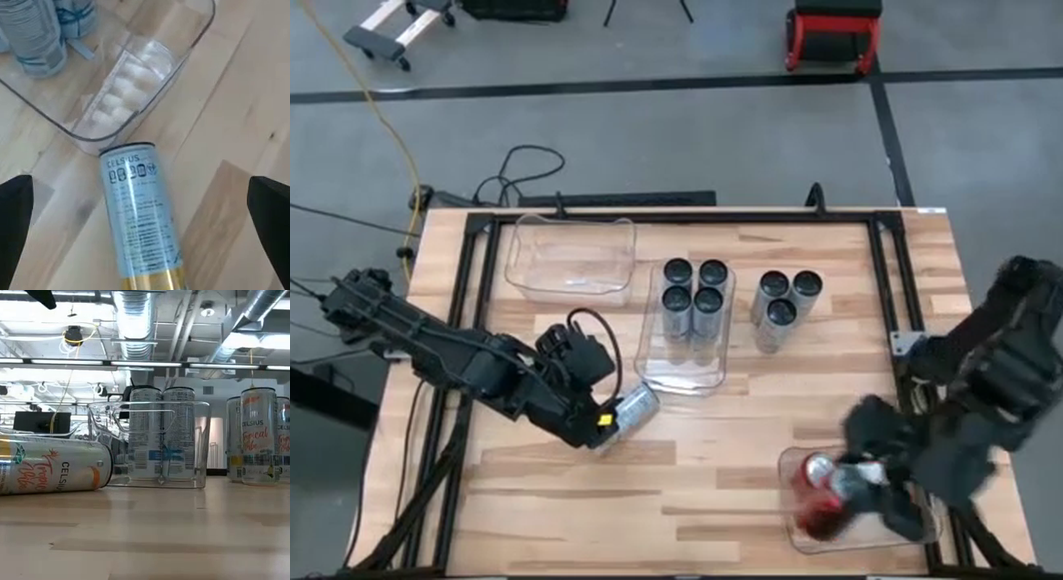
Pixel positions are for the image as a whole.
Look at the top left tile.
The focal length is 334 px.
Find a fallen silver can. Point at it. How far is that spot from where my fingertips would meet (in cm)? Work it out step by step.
Where the fingertips would meet: pixel (141, 192), depth ~ 11.0 cm
Fallen silver can: pixel (140, 223), depth ~ 28.4 cm
Ahead = object depth - fingertip depth = 28.4 - 11.0 = 17.4 cm
Right of the fingertips ~ 1.6 cm
Down from the fingertips ~ 5.7 cm
Straight-line distance = sqrt(ahead**2 + right**2 + down**2) = sqrt(17.4**2 + 1.6**2 + 5.7**2) = 18.4 cm
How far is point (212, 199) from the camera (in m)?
0.335
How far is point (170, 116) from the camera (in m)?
0.361
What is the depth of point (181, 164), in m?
0.346
